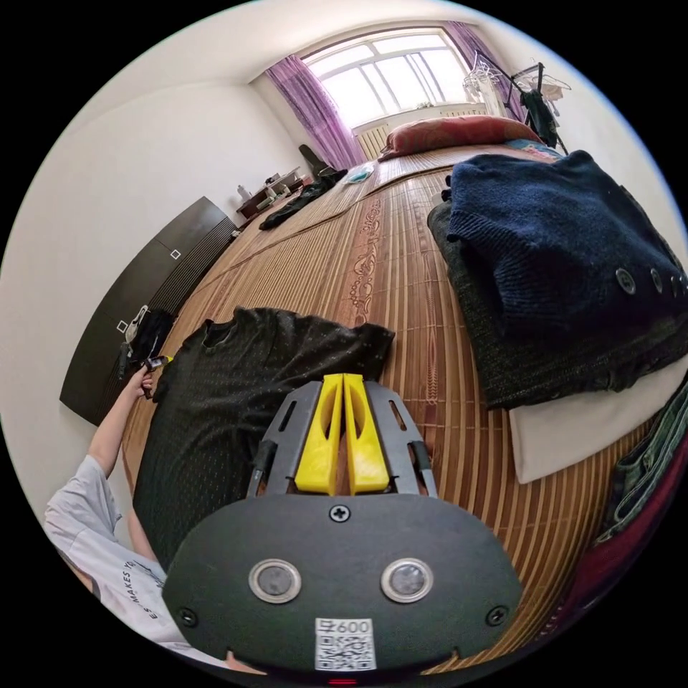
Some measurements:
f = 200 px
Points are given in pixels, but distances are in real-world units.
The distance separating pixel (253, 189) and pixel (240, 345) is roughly 283.8 centimeters.
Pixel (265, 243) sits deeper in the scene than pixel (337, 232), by 29.6 centimeters.
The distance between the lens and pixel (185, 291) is 141.2 centimeters.
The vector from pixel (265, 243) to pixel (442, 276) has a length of 82.1 centimeters.
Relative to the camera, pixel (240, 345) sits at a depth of 42.6 centimeters.
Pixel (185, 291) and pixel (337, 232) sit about 169.3 centimeters from each other.
